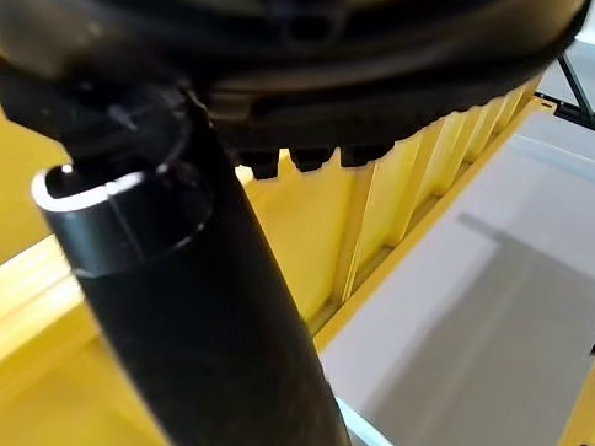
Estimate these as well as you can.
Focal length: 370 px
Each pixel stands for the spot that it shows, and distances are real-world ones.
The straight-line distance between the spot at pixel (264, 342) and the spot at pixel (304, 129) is 0.04 m.
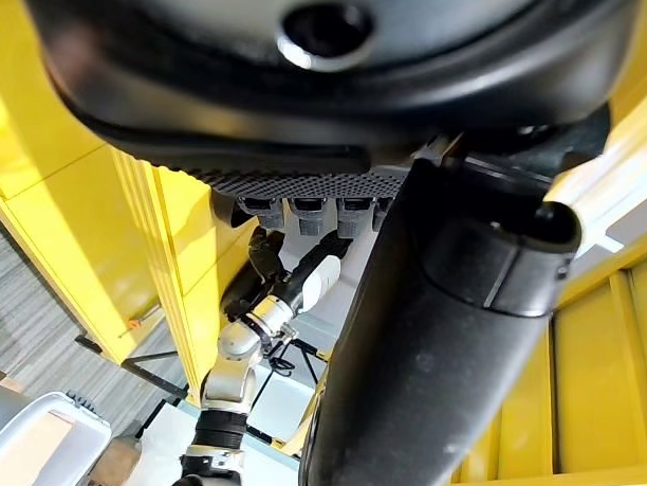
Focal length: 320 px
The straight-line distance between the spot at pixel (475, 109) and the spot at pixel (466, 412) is 0.06 m.
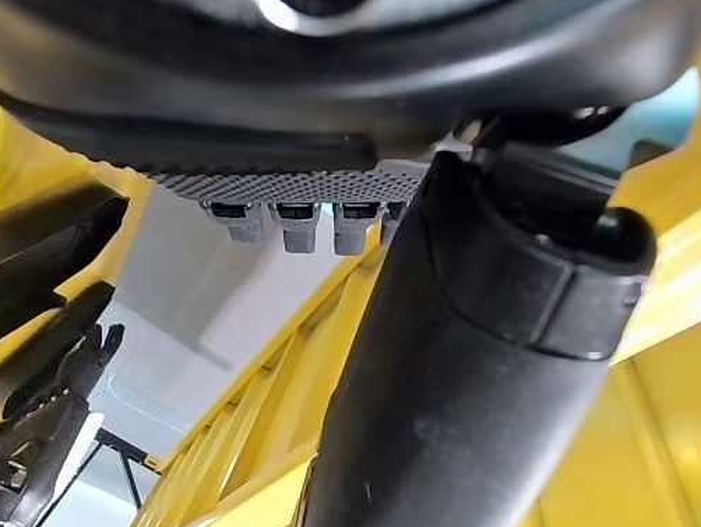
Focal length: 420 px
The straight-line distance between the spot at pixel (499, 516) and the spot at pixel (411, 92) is 0.07 m.
